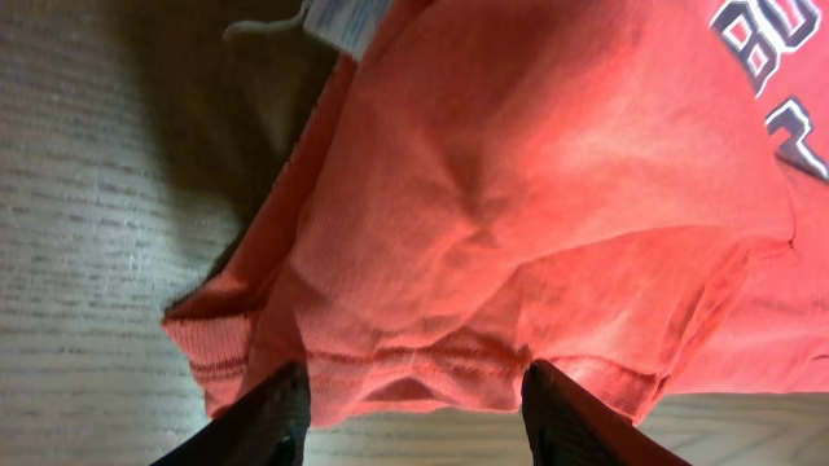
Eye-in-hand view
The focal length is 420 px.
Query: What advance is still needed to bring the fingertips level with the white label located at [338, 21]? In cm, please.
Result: 4.7 cm
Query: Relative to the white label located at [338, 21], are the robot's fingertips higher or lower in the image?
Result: Lower
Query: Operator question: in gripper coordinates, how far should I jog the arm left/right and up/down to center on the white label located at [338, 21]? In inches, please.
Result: Left by 0.8 in / up by 2.9 in
